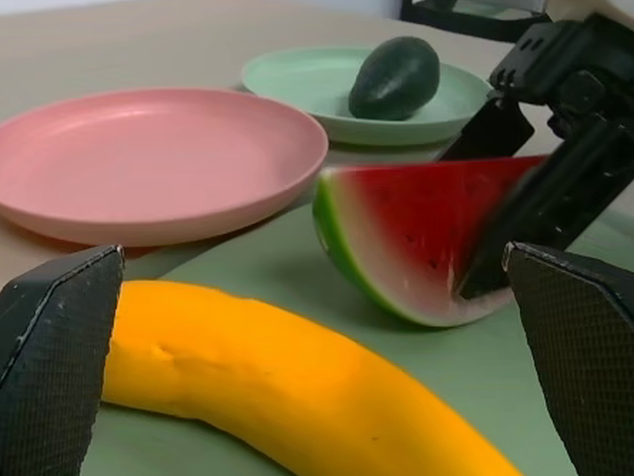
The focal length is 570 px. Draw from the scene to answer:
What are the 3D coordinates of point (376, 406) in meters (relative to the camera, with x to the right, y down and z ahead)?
(0.015, 0.044, 0.149)

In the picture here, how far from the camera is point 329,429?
0.479 ft

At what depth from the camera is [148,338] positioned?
0.17 meters

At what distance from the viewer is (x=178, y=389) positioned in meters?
0.16

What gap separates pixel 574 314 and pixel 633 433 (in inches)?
0.69

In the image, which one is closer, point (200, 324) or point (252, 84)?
point (200, 324)

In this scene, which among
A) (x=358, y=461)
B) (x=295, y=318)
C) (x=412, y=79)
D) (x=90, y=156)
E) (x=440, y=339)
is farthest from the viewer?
(x=412, y=79)

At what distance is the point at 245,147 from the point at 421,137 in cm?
11.7

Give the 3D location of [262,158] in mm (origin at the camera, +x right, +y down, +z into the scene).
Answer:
(-33, -49, 340)

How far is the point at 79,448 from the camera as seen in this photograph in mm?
79

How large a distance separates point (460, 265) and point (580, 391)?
12.8 centimetres

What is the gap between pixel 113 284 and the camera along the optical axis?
95 millimetres

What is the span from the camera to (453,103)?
45.0 cm

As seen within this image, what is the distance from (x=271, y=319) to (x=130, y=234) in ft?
0.32

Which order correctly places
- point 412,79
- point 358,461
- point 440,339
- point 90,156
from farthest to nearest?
1. point 412,79
2. point 90,156
3. point 440,339
4. point 358,461

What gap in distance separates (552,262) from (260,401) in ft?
0.31

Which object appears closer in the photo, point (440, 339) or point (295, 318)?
point (295, 318)

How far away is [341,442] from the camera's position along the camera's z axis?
144 mm

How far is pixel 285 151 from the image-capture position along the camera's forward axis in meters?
0.34

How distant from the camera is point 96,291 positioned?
0.280ft

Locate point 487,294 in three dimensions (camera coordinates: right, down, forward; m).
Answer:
(0.065, 0.021, 0.220)

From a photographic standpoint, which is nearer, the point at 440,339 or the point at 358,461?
the point at 358,461

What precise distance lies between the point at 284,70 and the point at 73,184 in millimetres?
253
